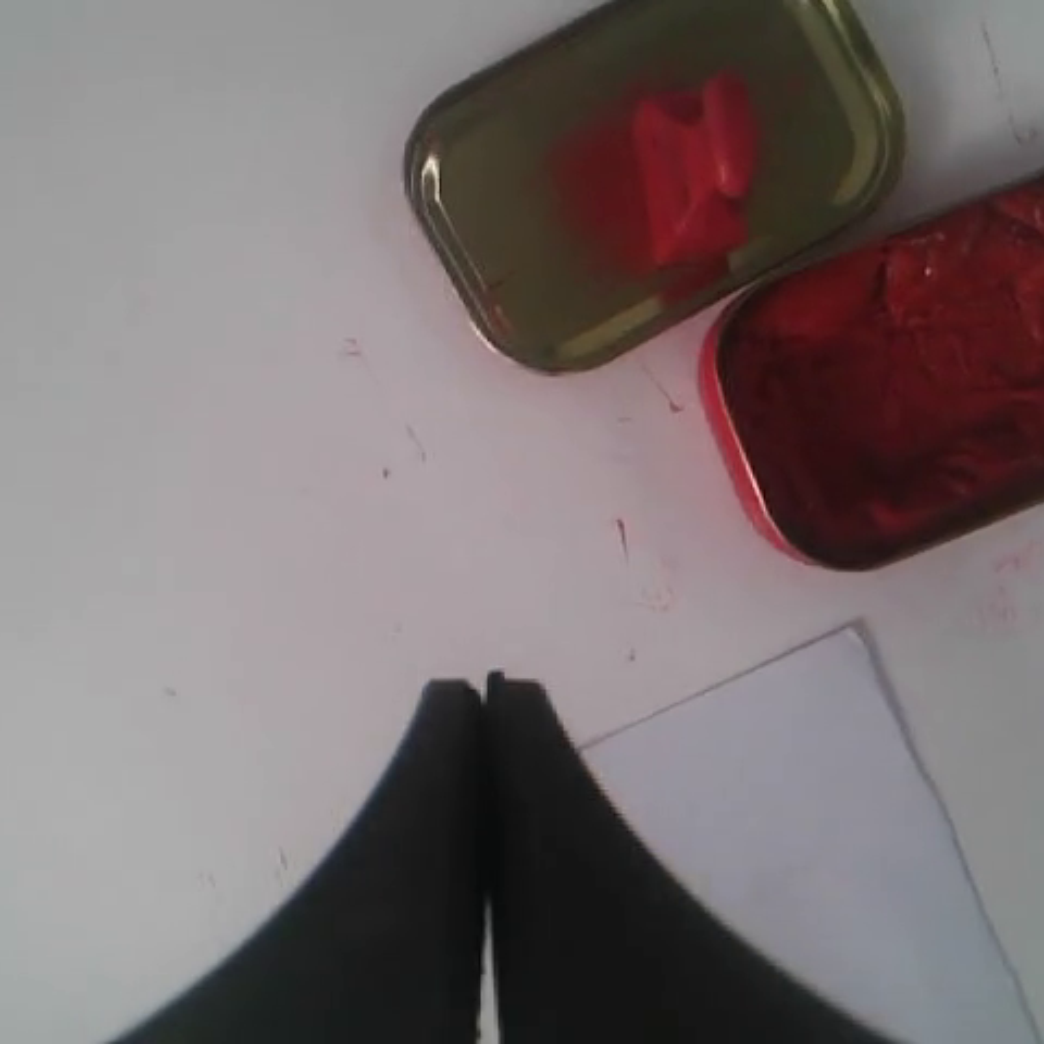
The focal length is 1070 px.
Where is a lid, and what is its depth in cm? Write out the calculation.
Location: (666, 151)
Endpoints: (449, 269), (869, 39)
Span in pixels = sqrt((869 - 449)^2 + (269 - 39)^2) = 479 px
Actual span: about 13.7 cm
Depth = focal length * actual span / span in pixels = 1070 * 13.7 / 479 = 30.6 cm
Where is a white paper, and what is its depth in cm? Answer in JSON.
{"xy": [781, 792], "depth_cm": 30.3}
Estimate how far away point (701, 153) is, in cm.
26.8
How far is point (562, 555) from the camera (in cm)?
30.4
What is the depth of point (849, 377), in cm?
30.5
